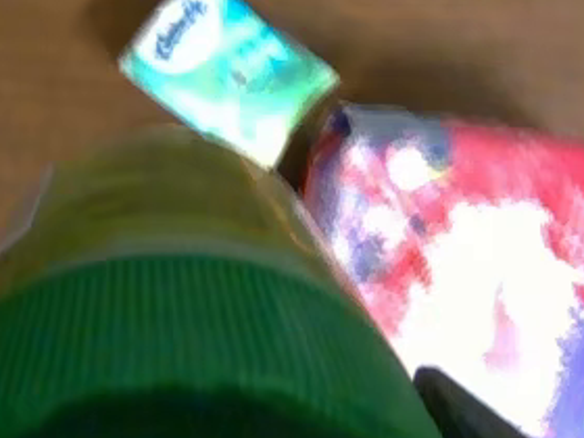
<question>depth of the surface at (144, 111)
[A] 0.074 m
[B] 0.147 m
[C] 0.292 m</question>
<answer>C</answer>
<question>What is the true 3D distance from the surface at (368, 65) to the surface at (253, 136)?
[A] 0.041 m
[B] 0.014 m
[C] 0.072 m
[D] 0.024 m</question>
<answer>C</answer>
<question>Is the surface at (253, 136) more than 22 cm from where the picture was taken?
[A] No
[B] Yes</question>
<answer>B</answer>
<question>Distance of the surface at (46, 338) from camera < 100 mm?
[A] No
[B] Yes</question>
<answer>B</answer>
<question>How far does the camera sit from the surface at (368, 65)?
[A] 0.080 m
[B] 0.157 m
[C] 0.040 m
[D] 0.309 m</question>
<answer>D</answer>
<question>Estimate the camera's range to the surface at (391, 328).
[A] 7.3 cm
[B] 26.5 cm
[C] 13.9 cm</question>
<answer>B</answer>
